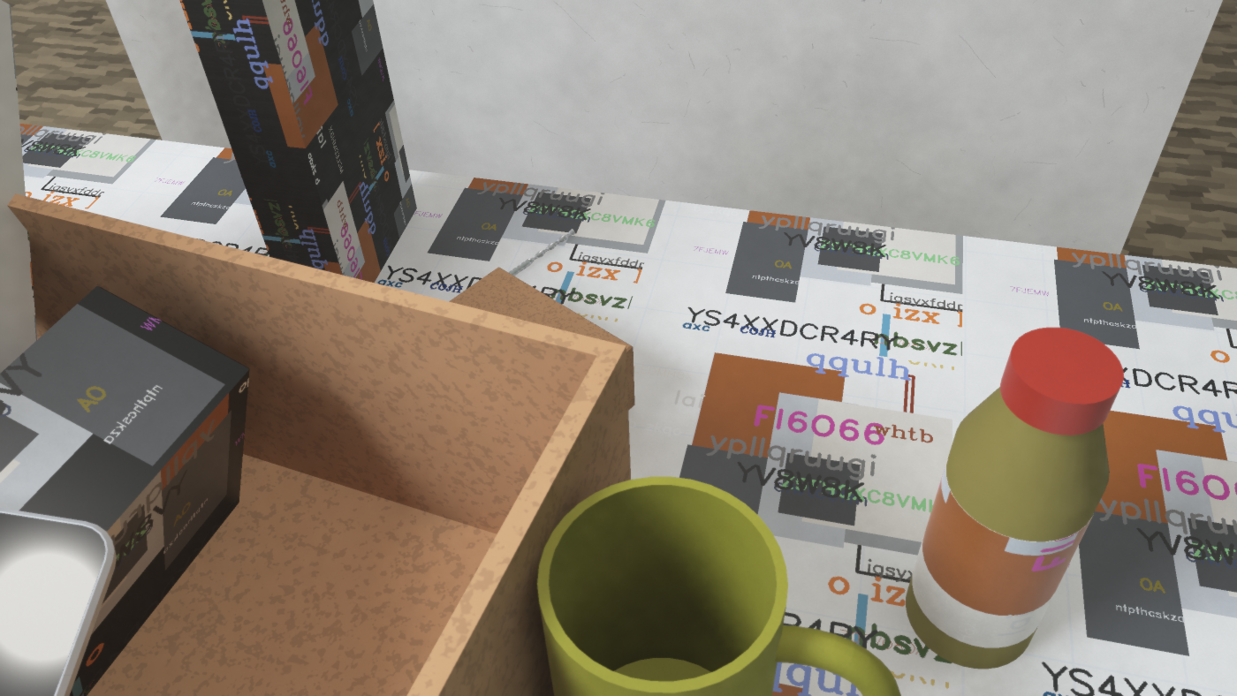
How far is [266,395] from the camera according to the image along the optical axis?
400 millimetres

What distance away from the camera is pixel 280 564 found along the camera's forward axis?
401 millimetres

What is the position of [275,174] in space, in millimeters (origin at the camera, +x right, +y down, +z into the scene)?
(-150, -76, 449)

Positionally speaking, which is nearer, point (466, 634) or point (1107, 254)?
point (466, 634)

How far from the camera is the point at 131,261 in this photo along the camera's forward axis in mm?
371

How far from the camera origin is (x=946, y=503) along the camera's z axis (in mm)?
328

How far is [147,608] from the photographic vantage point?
0.378 metres

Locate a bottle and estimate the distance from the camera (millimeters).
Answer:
(1014, 500), 301 millimeters

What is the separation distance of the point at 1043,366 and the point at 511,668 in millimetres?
170

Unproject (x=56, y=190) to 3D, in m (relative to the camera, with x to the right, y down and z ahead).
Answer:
(-0.323, -0.090, 0.590)

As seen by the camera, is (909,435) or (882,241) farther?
(882,241)

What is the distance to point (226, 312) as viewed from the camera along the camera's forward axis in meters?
0.371

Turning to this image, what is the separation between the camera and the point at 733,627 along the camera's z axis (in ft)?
1.083

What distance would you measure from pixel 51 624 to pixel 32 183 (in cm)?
41.2

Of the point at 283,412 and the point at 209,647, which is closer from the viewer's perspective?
the point at 209,647

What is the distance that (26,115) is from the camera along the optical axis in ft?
7.034

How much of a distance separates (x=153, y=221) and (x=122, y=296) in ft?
0.641

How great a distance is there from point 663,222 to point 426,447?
22.0 cm
